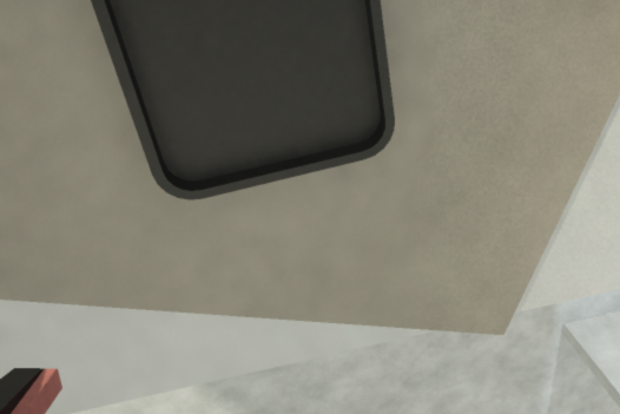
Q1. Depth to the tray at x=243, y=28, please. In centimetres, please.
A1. 25.6 cm

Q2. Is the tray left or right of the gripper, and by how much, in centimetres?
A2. Left 6.1 cm

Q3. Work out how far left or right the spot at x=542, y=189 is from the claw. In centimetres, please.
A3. Right 10.0 cm

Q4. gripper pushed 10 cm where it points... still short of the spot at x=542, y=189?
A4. Yep

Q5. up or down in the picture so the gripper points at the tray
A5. Up

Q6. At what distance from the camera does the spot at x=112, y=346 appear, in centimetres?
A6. 31.2 cm

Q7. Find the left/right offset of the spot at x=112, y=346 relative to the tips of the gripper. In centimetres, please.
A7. Left 14.6 cm

